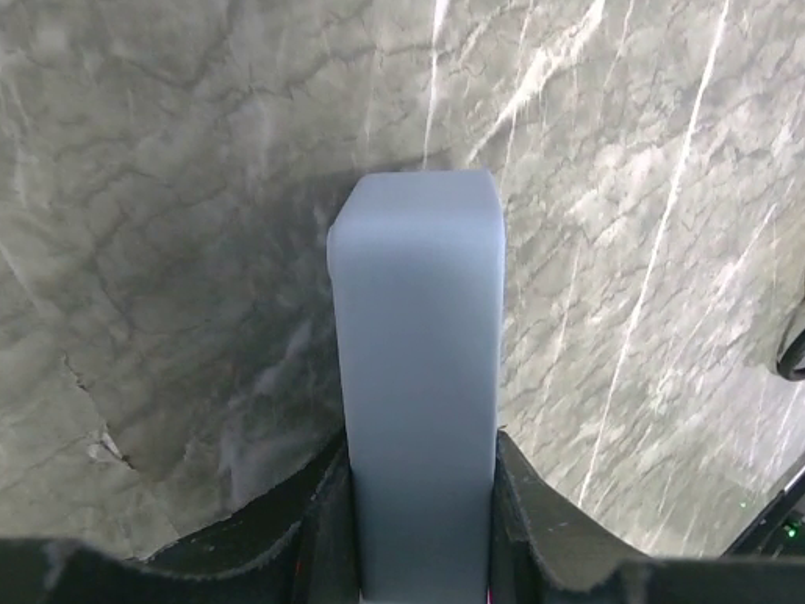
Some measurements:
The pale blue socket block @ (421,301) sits 6.0 centimeters from the gripper's fingertips.
